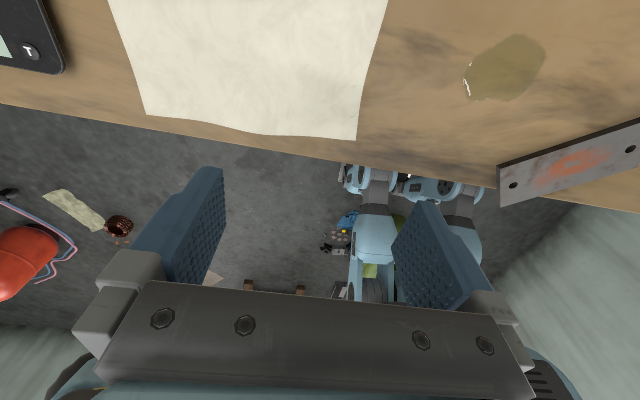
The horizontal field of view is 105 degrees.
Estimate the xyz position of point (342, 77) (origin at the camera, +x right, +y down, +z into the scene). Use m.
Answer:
(0.029, -0.159, 0.322)

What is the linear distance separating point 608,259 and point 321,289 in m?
1.923

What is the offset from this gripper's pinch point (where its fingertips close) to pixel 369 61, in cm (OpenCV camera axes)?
(6.3, -18.0, 17.9)

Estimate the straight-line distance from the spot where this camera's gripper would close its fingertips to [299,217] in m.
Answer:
1.590

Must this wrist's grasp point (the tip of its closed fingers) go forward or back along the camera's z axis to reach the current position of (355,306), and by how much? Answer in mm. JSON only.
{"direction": "back", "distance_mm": 65}

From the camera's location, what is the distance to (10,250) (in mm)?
1538

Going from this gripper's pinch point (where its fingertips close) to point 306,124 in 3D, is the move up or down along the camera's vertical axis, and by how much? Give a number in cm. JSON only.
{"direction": "up", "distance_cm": 11.7}

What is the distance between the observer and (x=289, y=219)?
172.2cm

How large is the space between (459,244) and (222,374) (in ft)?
0.315

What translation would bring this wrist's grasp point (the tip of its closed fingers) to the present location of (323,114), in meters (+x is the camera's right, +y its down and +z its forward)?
(0.006, -0.128, 0.222)

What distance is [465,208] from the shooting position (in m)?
0.915

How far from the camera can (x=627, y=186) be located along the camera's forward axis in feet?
1.432

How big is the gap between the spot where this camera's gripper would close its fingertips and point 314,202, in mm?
1496

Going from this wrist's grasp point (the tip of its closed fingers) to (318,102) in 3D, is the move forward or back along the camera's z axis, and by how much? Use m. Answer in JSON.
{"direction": "forward", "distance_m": 0.211}

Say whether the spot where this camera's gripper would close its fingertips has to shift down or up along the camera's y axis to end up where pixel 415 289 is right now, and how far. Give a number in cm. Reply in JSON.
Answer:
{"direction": "down", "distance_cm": 3.5}

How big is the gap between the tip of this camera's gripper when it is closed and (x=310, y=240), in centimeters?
175.5

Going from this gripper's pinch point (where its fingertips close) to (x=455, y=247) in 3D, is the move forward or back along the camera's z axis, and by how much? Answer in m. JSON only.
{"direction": "back", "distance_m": 0.030}

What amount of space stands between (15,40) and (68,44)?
4.6 centimetres

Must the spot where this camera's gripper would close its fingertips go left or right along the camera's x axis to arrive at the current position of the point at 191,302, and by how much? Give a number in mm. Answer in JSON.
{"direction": "left", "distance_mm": 29}

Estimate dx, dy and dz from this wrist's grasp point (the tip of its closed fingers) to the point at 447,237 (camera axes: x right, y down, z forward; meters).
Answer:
(0.055, 0.009, -0.026)
